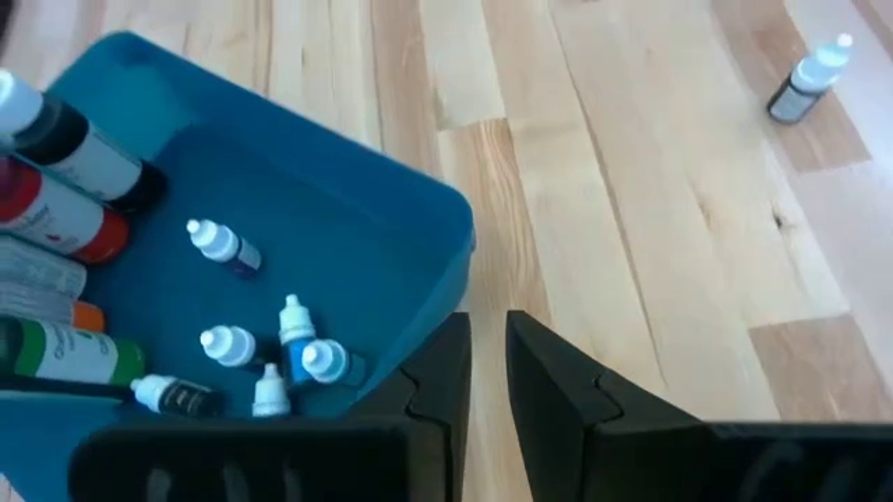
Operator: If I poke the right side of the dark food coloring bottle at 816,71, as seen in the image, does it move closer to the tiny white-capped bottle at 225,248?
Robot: Yes.
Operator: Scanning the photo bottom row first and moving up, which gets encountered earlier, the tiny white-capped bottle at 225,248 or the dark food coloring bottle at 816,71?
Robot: The tiny white-capped bottle.
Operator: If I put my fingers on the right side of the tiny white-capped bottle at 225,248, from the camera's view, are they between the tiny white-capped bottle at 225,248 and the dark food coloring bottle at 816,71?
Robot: Yes.
